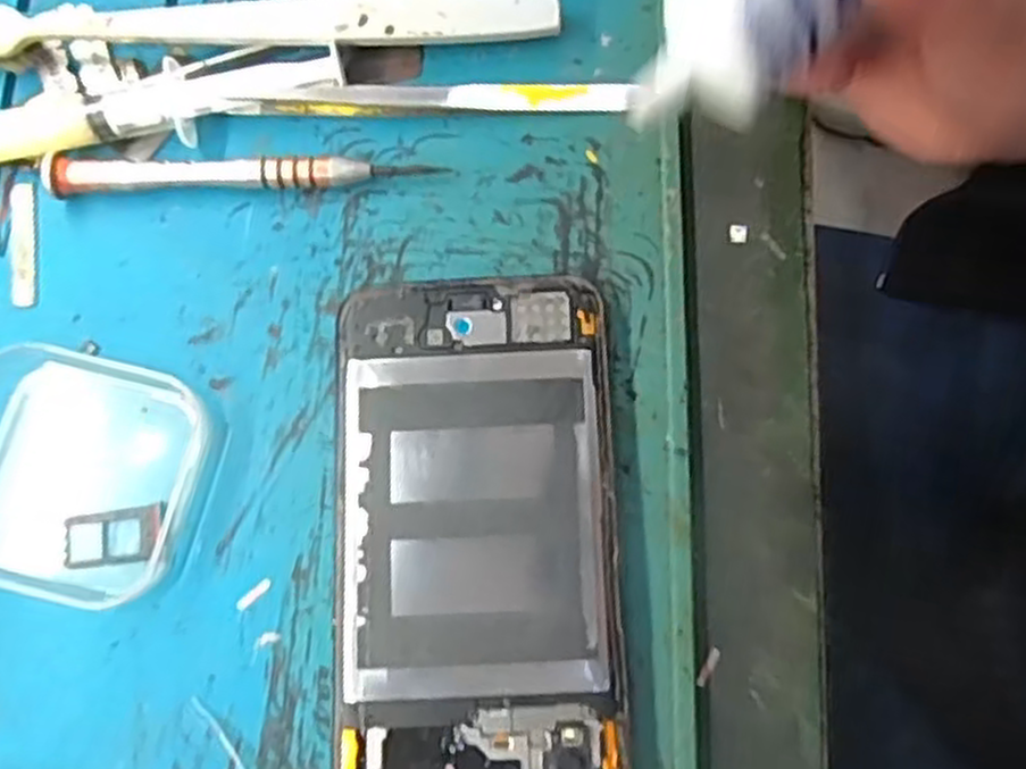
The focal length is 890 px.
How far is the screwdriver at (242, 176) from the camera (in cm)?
26.4
